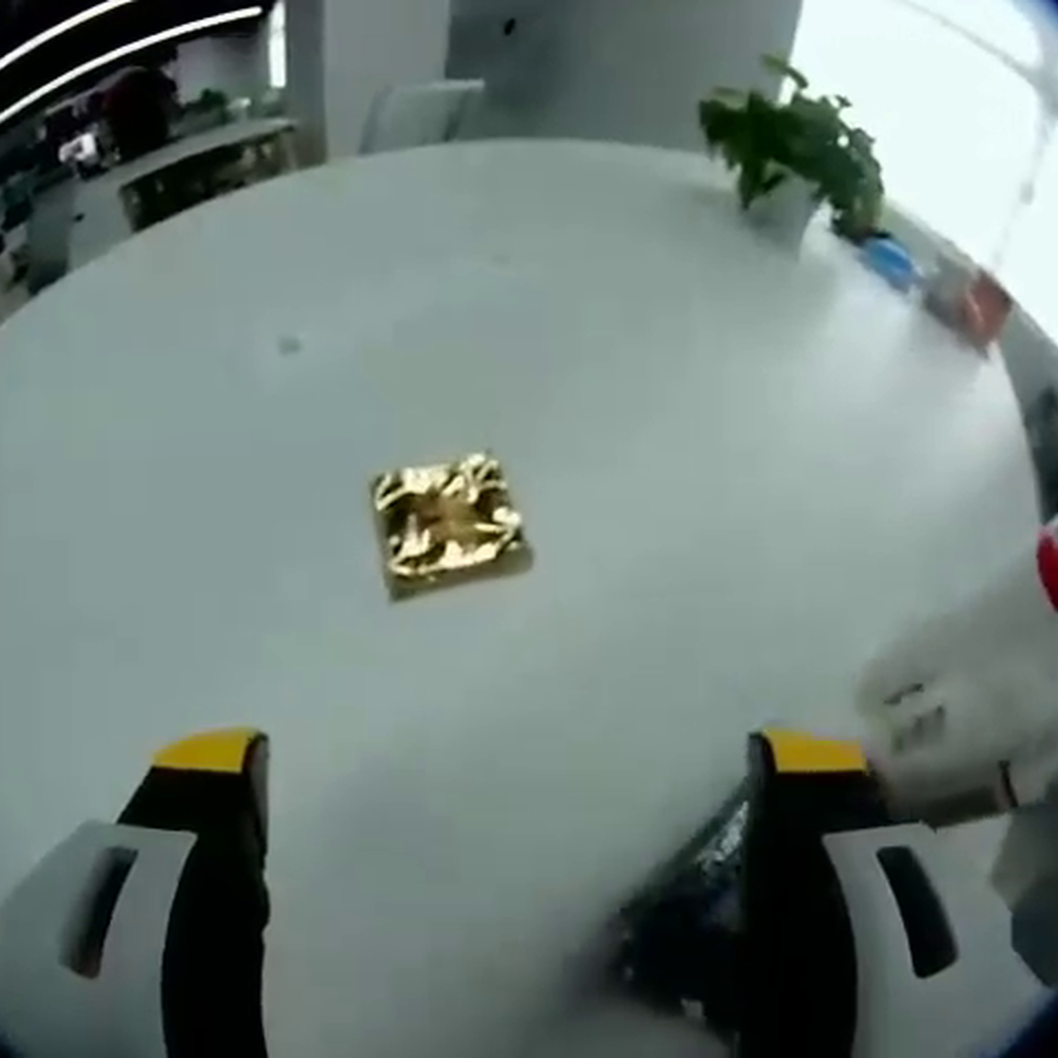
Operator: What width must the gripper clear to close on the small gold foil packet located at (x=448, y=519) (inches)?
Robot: 2.5in.
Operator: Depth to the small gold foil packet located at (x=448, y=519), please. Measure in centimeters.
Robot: 21.7cm.
